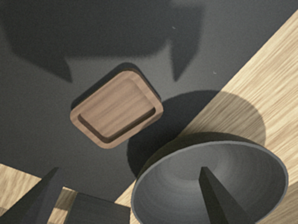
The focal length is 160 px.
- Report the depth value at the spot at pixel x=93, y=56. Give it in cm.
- 16.6 centimeters
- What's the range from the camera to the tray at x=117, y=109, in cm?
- 19.2 centimeters
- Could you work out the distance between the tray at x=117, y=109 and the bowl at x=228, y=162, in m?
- 0.173 meters
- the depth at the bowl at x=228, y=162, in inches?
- 9.2 inches
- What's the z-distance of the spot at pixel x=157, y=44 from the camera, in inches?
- 6.4 inches
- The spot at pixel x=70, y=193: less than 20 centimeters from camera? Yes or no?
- no
